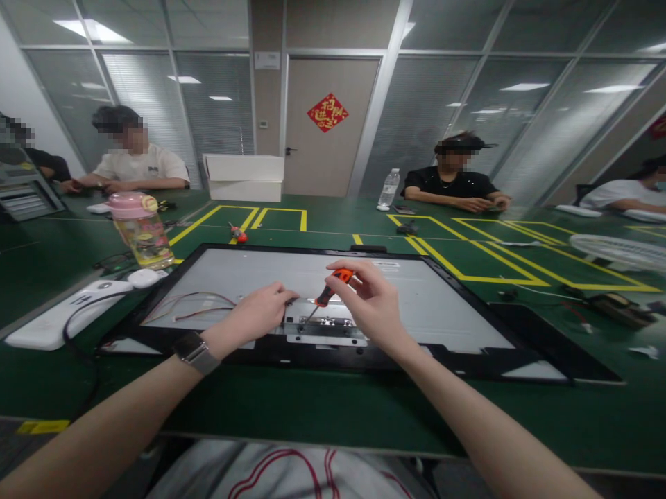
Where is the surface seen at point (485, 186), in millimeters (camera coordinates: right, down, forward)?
(982, -561, 1641)

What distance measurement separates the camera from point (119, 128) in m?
0.987

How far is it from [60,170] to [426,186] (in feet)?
8.935

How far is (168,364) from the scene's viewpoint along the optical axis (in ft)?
0.688

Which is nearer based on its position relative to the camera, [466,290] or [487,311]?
[487,311]

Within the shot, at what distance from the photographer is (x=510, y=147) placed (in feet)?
11.376

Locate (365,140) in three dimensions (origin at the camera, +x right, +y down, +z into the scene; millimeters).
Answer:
(385, -1845, 2752)

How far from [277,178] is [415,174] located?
1032mm

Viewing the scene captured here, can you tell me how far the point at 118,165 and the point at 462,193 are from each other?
2.347 m

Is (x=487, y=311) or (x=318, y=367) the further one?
(x=487, y=311)

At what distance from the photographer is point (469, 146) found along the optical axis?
137.3cm

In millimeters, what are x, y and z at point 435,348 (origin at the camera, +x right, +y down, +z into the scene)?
(141, 189, 360)

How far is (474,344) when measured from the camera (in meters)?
0.382

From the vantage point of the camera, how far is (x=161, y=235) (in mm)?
382

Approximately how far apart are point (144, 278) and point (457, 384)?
511mm

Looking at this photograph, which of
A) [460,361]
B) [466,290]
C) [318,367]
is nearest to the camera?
[318,367]

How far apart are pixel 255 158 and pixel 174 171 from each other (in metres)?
0.737

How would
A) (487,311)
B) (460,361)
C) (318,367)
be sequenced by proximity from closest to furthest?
(318,367) → (460,361) → (487,311)

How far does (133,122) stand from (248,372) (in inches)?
71.92

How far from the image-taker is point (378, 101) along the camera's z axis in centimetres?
242.0

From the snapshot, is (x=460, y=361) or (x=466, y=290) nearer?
(x=460, y=361)

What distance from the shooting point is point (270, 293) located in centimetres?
32.8

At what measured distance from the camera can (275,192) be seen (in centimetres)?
97.5
